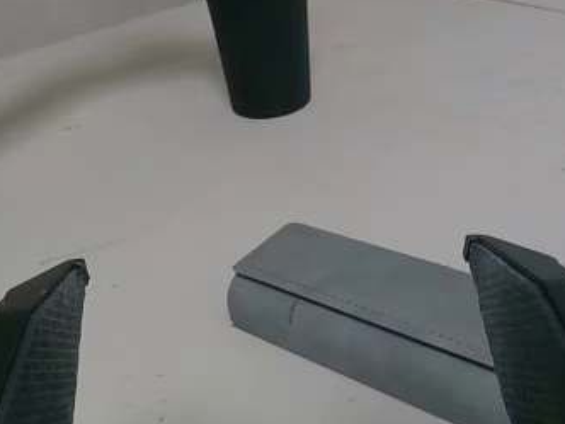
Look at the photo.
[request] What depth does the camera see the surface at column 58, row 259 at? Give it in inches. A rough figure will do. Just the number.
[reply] 15
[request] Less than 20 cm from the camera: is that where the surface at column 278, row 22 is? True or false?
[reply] false
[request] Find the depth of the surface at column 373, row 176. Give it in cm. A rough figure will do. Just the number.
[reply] 41
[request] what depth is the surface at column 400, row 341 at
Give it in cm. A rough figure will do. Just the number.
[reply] 26
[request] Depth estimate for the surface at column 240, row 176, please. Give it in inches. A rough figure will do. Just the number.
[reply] 17
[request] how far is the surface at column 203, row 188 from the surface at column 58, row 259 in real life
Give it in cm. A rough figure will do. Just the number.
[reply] 10
